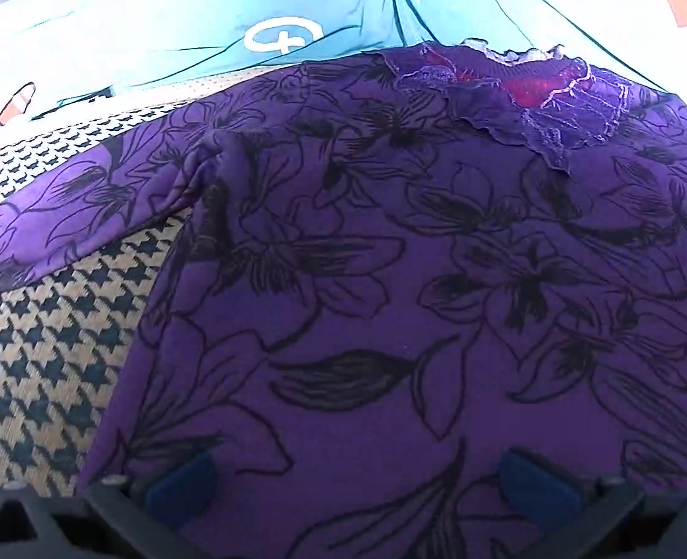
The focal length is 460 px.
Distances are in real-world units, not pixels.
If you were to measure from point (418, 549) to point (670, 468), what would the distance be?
0.10 meters

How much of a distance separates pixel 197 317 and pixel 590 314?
17.6cm

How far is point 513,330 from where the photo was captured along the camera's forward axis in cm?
18.3

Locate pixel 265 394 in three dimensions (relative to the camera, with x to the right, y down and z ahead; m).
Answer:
(-0.029, 0.042, 0.164)

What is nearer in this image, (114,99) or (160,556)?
(160,556)

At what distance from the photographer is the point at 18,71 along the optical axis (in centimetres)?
40.8

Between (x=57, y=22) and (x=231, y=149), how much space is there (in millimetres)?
386

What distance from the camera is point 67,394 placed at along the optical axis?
6.80 inches

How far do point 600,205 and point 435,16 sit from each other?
0.894ft

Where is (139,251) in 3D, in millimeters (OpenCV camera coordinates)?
(-117, -19, 245)

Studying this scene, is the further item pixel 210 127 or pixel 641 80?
pixel 641 80

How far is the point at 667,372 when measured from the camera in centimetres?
16.2

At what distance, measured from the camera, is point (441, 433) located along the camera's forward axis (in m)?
0.15

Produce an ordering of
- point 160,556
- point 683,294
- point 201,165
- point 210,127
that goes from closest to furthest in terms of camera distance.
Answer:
point 160,556 → point 683,294 → point 201,165 → point 210,127

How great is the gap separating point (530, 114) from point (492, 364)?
0.795 ft

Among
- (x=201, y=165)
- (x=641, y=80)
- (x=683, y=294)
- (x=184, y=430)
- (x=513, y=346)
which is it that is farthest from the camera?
(x=641, y=80)

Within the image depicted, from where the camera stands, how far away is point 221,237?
0.22m

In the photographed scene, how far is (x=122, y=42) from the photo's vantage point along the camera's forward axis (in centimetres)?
40.8

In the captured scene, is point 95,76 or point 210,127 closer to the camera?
point 210,127

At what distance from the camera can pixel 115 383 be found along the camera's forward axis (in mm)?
163

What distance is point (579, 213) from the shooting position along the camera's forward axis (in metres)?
0.25

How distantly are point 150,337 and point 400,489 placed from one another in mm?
118

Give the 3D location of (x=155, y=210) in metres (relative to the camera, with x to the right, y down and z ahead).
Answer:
(-0.107, -0.042, 0.247)
